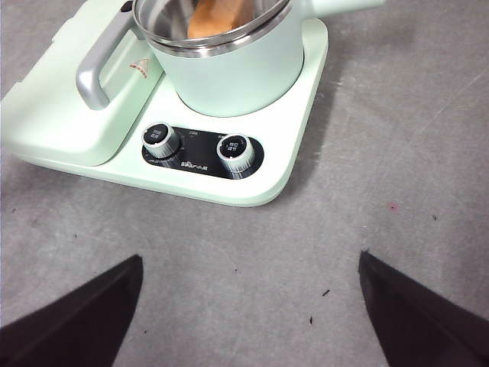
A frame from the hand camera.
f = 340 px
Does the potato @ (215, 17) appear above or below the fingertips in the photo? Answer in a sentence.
In the photo, the potato @ (215, 17) is above the fingertips.
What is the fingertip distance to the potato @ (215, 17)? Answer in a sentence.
From the fingertips, the distance to the potato @ (215, 17) comes to 27 cm.
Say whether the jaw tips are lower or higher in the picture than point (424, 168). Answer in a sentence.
The jaw tips are lower in the picture.
